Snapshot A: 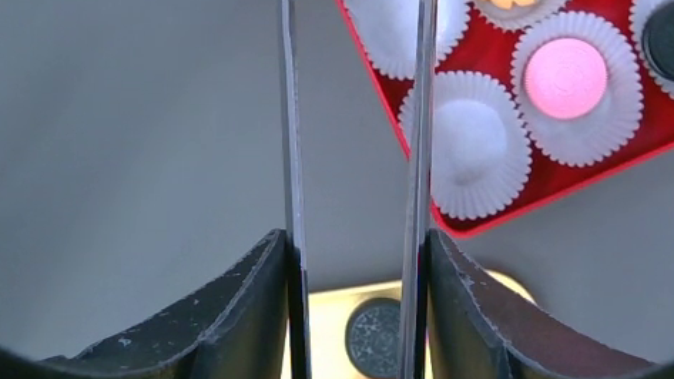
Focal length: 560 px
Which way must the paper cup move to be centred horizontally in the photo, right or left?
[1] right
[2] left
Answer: [2]
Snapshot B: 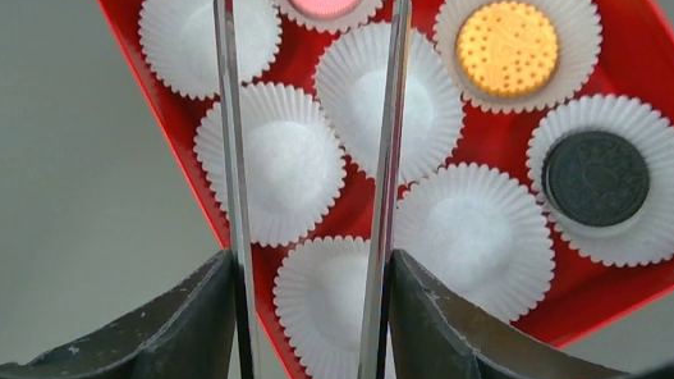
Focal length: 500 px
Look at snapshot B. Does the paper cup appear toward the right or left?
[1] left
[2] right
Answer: [1]
